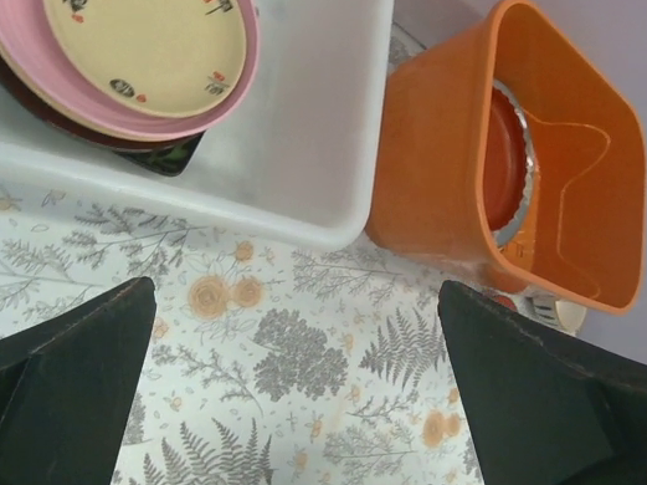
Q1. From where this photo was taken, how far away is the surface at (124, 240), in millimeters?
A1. 391 mm

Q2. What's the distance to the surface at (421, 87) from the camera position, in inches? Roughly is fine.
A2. 20 in

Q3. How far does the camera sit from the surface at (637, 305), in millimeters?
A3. 868 mm

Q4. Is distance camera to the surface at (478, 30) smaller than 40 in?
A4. yes

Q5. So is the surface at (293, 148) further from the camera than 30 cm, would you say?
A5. yes

